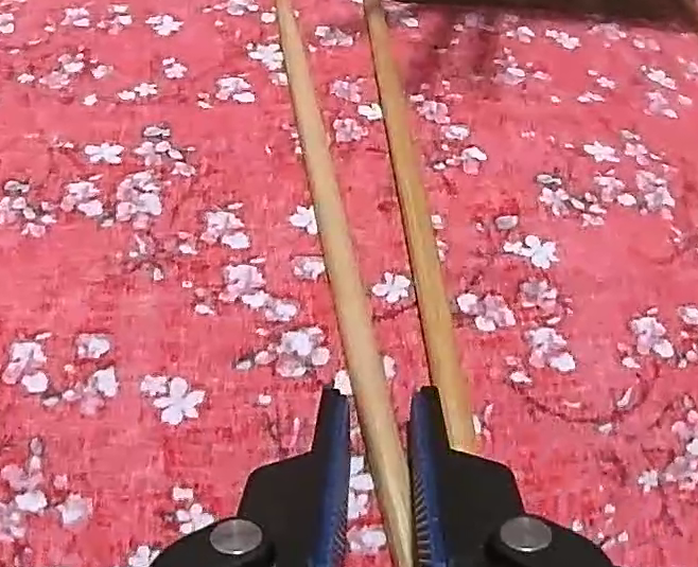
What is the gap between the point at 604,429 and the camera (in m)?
0.14

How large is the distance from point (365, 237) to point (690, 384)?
0.294 ft

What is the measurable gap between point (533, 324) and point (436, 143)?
62 millimetres

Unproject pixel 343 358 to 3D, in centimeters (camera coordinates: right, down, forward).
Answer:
(-0.1, 1.6, 14.2)

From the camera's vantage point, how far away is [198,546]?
71 millimetres

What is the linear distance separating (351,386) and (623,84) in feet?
0.51

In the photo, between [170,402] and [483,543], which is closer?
[483,543]

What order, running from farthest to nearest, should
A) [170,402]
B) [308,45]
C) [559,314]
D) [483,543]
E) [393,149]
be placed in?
[308,45]
[393,149]
[559,314]
[170,402]
[483,543]

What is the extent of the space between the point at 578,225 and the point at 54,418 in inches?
5.48

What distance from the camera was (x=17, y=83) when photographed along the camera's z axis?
0.18 m

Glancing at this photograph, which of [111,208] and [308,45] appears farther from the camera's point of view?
[308,45]

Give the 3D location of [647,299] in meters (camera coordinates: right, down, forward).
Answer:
(0.078, 0.005, 0.159)

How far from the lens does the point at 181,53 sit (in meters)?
0.19

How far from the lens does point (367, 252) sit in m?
0.16

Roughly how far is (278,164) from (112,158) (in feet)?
0.15

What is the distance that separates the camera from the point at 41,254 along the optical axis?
147 mm

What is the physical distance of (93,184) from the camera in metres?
0.16

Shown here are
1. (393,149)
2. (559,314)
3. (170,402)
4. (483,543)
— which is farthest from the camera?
(393,149)

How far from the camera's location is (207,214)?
6.30 inches

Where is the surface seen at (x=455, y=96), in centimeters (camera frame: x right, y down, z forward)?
(3.3, -5.8, 19.5)

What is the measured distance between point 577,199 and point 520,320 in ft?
0.15

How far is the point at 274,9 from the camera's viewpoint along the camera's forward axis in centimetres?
21.3

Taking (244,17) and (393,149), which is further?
(244,17)
